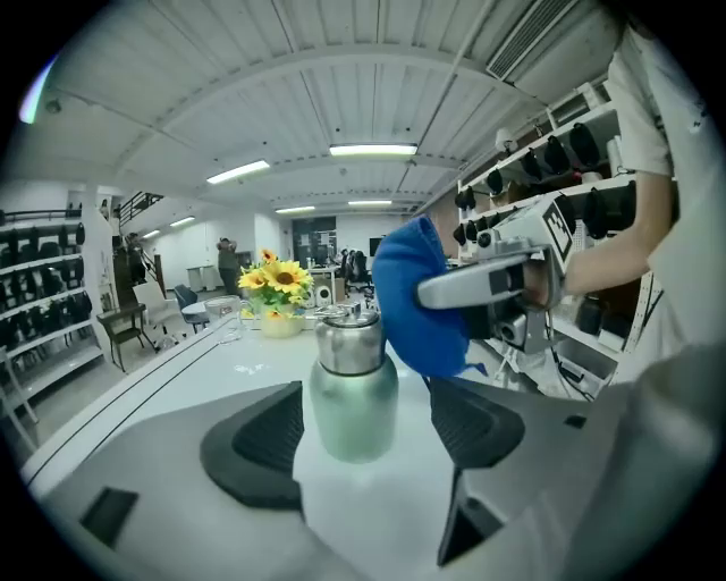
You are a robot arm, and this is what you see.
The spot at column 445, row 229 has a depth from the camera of 368 centimetres.
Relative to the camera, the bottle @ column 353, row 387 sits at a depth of 11 centimetres.
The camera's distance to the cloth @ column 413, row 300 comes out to 14 centimetres.
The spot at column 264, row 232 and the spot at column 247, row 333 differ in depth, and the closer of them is the spot at column 247, row 333.
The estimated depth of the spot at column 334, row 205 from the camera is 476 centimetres.
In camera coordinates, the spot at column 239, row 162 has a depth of 223 centimetres.
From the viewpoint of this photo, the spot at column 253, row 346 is 32 centimetres away.
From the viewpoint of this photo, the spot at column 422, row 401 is 19 centimetres away.
